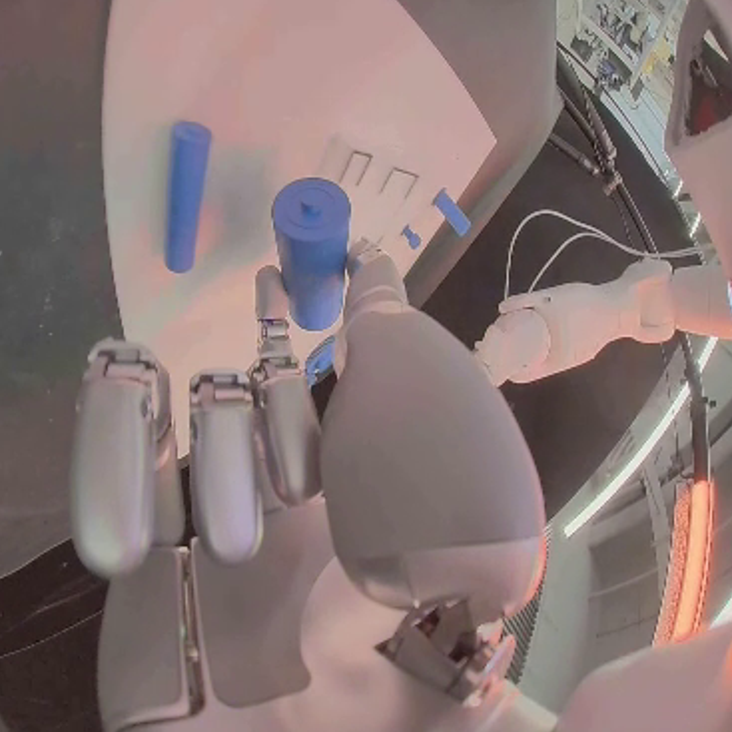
**does the camera sit more than 10 cm from the spot at pixel (250, 292)**
Yes.

**From the viewpoint of this shot, is the blue rod seen at (188, 196) under 17 cm away?**
Yes.

**Is the spot at pixel (340, 82) further away from the camera than the spot at pixel (150, 144)?**
Yes.

